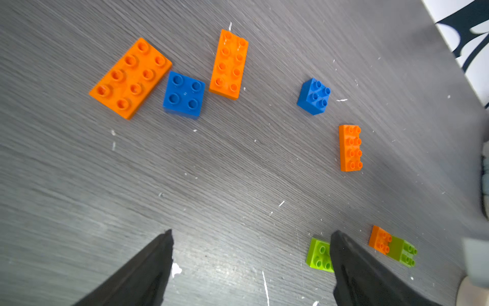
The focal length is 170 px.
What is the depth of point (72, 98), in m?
0.139
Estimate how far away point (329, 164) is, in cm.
24.5
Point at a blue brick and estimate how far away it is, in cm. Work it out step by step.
Location: (184, 94)
Edge pixels: (179, 115), (188, 77)
Size in pixels = √((188 - 179)² + (115 - 77)²) = 39 px
True size ≈ 3.3 cm
Depth = focal length · true size / size in pixels = 170 · 3.3 / 39 = 14.4 cm
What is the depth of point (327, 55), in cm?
25.5
